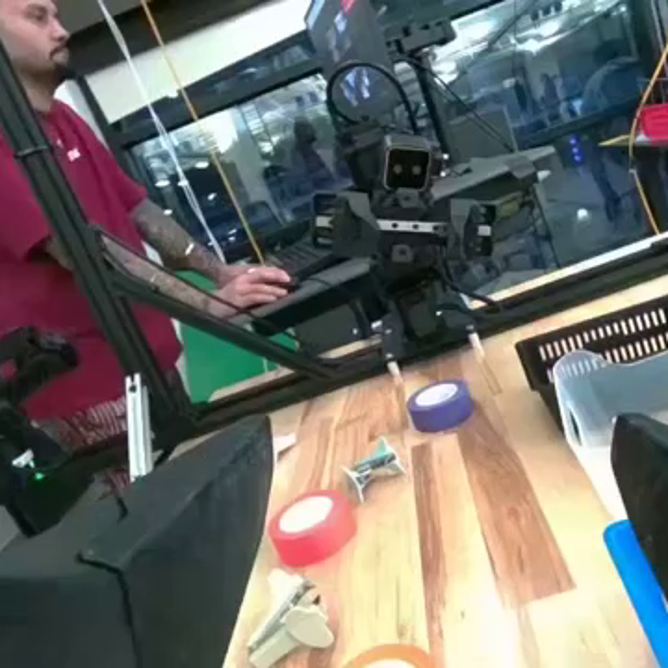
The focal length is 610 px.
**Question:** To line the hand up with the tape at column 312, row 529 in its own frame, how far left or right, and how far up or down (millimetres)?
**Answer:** You'd move 74 mm left and 237 mm down.

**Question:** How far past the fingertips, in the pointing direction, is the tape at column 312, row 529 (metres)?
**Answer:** 0.269 m or so.

